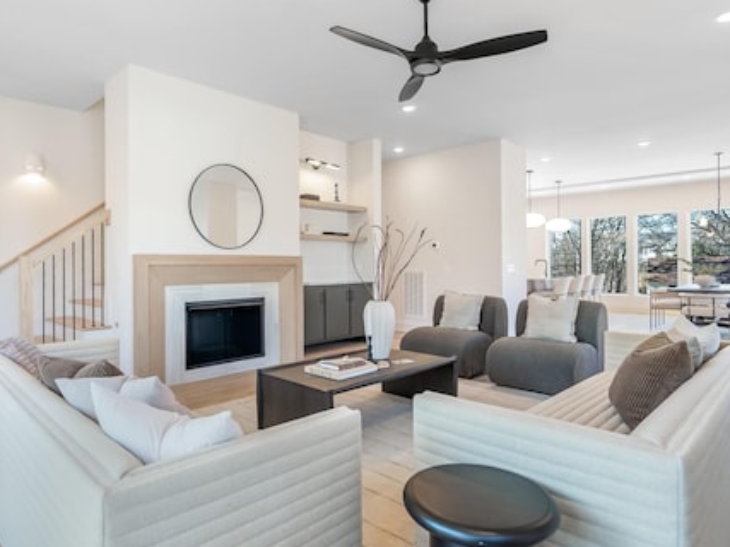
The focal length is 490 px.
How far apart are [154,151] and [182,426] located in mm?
3503

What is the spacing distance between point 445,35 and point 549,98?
1973 millimetres

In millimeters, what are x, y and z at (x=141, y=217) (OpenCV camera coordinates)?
(-1965, -487, 4125)

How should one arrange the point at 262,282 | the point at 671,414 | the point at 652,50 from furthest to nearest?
the point at 262,282
the point at 652,50
the point at 671,414

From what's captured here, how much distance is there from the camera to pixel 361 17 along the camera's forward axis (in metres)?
3.29

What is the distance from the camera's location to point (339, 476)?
152 cm

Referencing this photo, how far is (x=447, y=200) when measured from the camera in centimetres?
728

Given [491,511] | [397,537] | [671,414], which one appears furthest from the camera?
[397,537]

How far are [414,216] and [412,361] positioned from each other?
4.45m

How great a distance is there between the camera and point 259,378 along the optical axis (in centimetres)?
317

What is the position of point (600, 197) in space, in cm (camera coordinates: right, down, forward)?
(531, -173, 1133)

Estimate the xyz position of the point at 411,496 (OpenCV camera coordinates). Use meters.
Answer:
(0.12, 0.60, 1.33)

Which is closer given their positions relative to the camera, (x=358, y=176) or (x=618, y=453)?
(x=618, y=453)

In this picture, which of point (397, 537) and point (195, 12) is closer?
point (397, 537)

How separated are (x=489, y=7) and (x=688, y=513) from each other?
121 inches

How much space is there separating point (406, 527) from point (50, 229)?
15.8 ft

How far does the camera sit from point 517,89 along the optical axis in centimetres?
481

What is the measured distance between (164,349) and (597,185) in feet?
30.9

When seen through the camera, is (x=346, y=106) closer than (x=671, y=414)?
No

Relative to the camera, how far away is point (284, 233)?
17.5 feet

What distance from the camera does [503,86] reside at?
4.72 meters

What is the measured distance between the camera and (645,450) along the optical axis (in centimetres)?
130

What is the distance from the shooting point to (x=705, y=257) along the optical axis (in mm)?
10210
